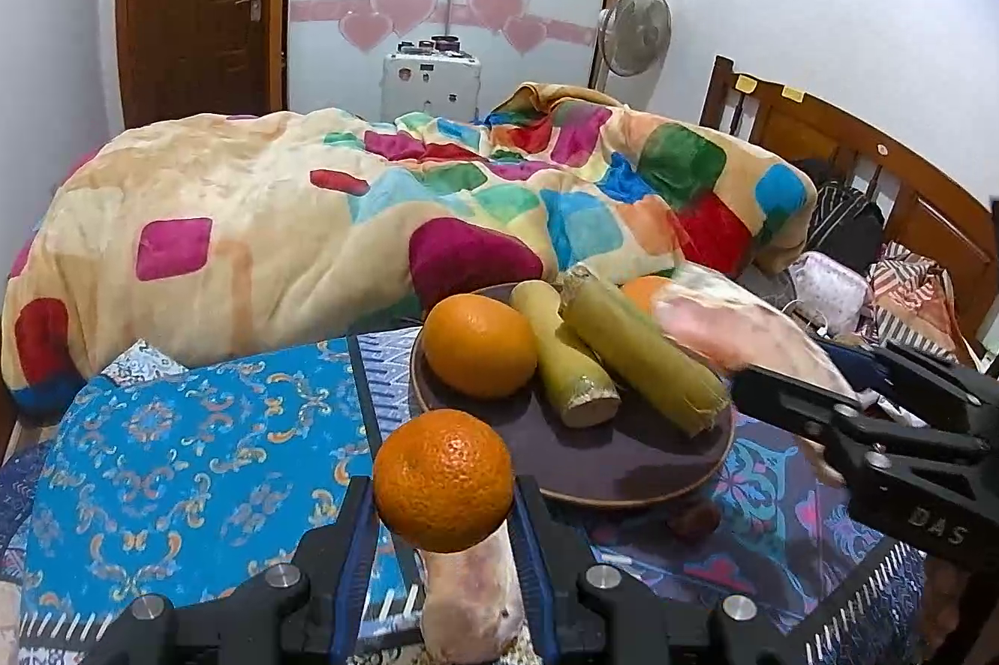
Q: What is the depth of the wooden headboard located at (783, 124) relative to the orange located at (441, 472), as seen from the camera: farther or closer?
A: farther
Q: To be at the wooden headboard located at (783, 124), must the brown plate located at (629, 462) go farther from the camera or closer to it?
A: farther
Q: Which direction on screen, down or up, brings the wooden headboard located at (783, 124) to the orange located at (441, 472)?
A: down
Q: To place the brown plate located at (629, 462) at the wooden headboard located at (783, 124), would a person move it down or up in the picture?
A: up
Q: The wooden headboard located at (783, 124) doesn't move. Which way, right or left, does the brown plate located at (629, 462) need to travel in the image to reach it?
A: right
